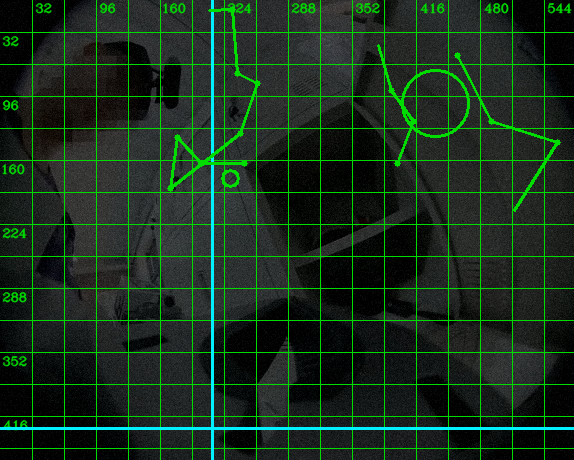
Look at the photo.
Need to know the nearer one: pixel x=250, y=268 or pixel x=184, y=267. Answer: Pixel x=250, y=268 sits closer.
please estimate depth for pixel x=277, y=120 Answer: It's 23.1 cm away.
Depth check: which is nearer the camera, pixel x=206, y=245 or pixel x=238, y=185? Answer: Pixel x=238, y=185 is the nearer one.
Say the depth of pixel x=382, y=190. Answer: 37.8 cm, roughly.
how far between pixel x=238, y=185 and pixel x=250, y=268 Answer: I get 16.9 cm.
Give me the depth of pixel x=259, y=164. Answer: The camera is 26.3 cm from pixel x=259, y=164.
